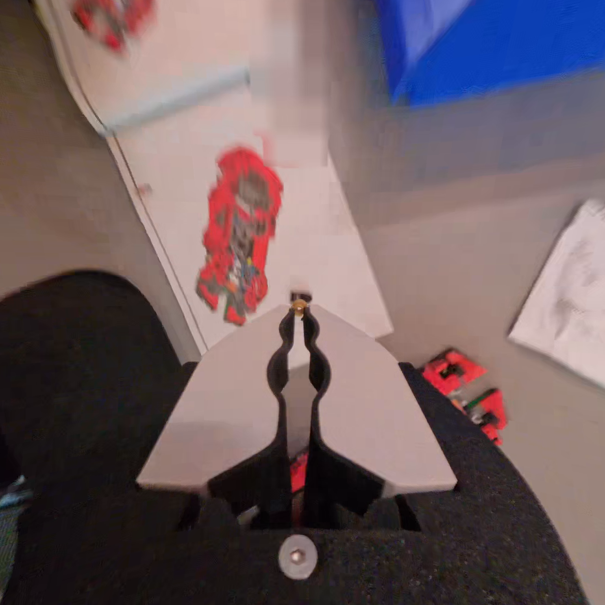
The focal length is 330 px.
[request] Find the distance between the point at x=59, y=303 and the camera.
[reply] The camera's distance to the point at x=59, y=303 comes out to 20.5 centimeters.
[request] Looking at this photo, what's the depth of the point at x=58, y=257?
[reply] The camera depth at the point at x=58, y=257 is 22.2 centimeters.
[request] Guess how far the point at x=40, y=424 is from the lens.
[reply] Judging by eye, the point at x=40, y=424 is 20.8 centimeters from the camera.
